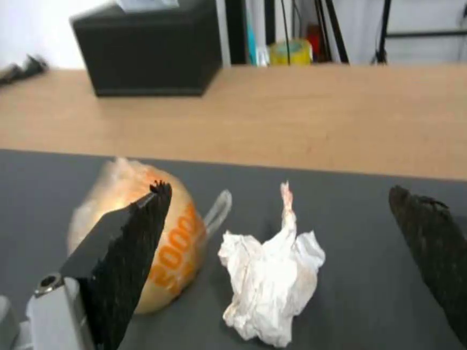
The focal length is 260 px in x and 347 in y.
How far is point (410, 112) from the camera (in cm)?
34.8
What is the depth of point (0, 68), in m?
0.619
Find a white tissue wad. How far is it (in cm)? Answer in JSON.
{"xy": [272, 274], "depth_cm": 15.5}
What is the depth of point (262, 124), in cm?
34.1
